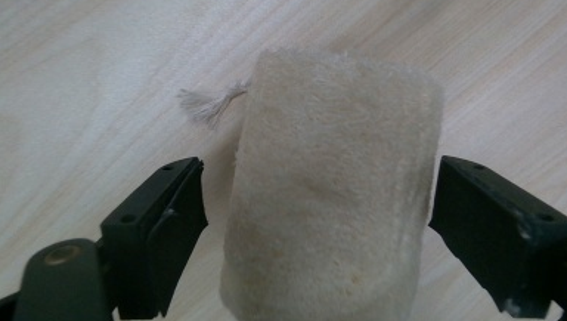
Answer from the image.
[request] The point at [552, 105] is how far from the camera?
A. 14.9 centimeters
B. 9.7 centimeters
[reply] A
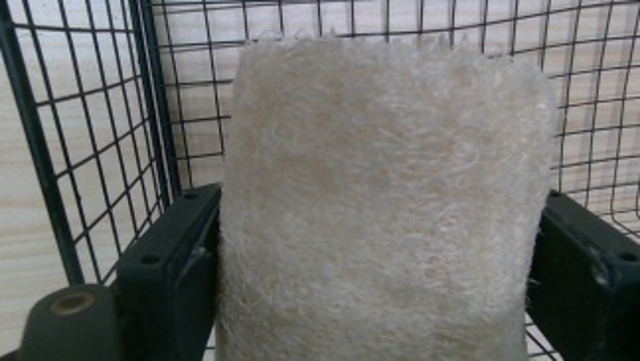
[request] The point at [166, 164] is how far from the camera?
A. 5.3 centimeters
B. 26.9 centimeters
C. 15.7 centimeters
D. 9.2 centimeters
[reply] C
